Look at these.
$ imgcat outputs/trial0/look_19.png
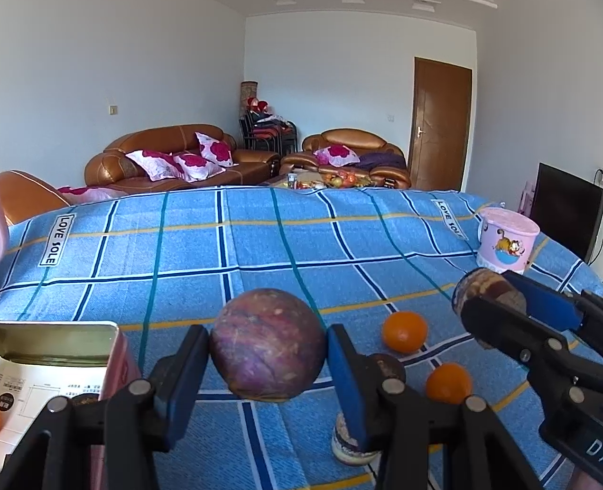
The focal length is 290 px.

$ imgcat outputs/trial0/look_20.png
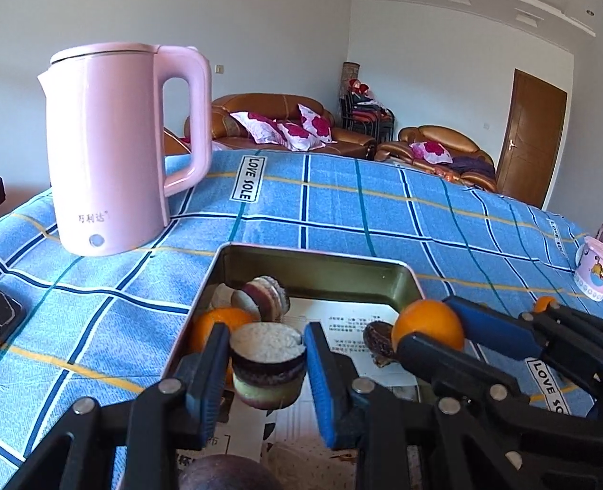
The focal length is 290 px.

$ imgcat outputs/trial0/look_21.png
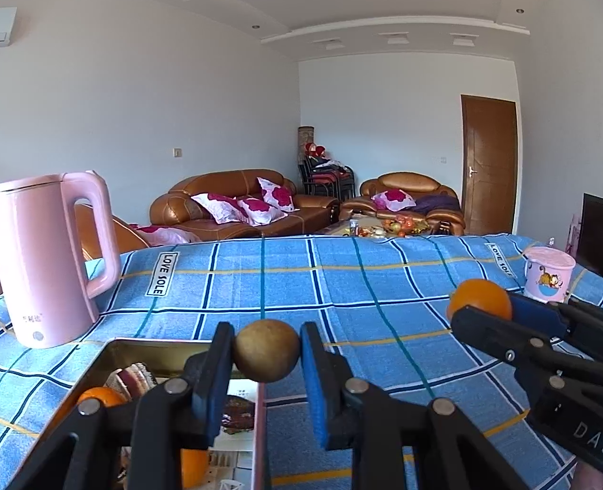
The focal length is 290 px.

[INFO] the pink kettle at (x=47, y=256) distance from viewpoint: 25 cm
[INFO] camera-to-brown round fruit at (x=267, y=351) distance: 10 cm
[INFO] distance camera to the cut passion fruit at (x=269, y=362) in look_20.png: 10 cm
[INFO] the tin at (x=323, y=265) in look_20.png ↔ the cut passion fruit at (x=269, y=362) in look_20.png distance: 13 cm
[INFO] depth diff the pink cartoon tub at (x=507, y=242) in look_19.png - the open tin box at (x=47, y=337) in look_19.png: 19 cm
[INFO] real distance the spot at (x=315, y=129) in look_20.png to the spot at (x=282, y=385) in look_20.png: 306 cm
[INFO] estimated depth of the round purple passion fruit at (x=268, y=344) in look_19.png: 10 cm
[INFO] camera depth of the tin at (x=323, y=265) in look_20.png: 22 cm
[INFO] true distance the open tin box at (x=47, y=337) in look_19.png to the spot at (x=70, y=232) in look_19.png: 21 cm
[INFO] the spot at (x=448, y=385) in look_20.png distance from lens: 8 cm
